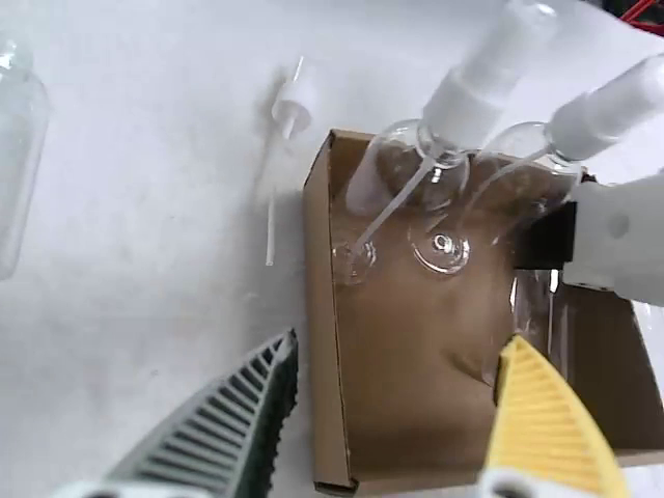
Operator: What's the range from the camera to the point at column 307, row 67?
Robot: Roughly 0.302 m from the viewpoint.
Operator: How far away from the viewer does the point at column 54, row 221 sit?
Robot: Estimated at 0.218 m.
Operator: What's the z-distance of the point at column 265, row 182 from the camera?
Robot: It's about 0.260 m away.
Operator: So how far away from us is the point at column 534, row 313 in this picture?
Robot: That's 0.277 m.
